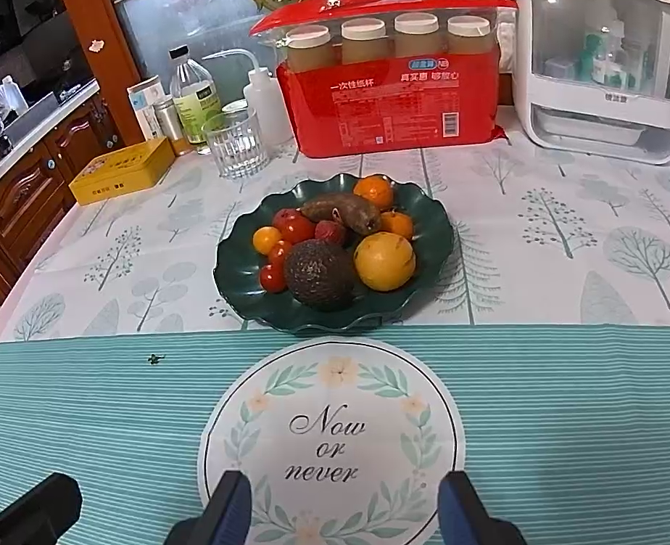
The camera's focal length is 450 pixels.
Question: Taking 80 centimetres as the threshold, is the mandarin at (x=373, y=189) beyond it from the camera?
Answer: no

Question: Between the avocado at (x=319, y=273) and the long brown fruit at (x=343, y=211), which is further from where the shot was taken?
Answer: The long brown fruit lies farther out.

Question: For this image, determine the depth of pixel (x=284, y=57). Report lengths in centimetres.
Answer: Close to 52.7 centimetres.

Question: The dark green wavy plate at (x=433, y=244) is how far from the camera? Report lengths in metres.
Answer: It's roughly 0.426 metres from the lens.

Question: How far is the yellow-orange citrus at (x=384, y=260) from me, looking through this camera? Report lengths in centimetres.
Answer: 37.8 centimetres from the camera.

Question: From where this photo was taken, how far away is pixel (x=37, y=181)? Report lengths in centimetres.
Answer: About 141.1 centimetres from the camera.

